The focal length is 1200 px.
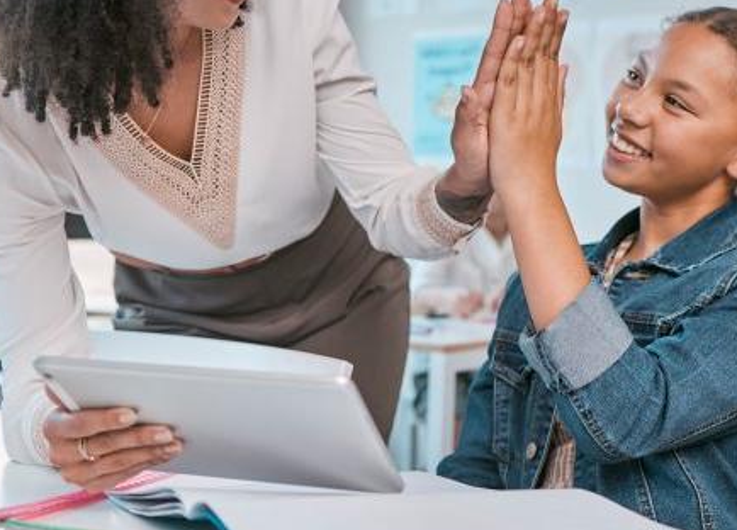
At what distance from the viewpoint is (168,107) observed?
138 centimetres

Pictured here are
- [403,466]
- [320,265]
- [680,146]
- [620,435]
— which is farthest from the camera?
[403,466]

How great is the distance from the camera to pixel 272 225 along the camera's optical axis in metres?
1.45

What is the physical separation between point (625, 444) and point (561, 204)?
22cm

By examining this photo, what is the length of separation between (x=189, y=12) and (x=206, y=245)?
11.9 inches

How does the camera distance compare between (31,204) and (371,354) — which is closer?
(31,204)

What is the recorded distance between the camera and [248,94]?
4.50ft

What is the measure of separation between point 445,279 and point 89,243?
55.7 inches

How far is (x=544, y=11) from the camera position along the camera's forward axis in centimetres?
115

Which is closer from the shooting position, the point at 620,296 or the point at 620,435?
the point at 620,435

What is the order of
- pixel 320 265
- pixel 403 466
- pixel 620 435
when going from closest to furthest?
pixel 620 435, pixel 320 265, pixel 403 466

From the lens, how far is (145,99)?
135cm

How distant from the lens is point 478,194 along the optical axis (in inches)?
47.6

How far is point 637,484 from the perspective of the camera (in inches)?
44.1

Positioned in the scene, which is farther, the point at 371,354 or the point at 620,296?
the point at 371,354

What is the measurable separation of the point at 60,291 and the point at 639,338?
2.03 ft

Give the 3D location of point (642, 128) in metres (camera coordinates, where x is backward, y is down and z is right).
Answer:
(-1.26, -0.15, 0.29)

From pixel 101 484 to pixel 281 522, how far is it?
26 cm

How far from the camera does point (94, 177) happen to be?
135 cm

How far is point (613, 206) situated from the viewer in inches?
156

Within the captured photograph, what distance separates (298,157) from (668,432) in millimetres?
572

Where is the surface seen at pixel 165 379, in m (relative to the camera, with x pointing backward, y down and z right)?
(-0.86, 0.08, -0.14)

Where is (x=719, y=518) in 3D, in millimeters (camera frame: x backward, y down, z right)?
(-1091, 232, 320)
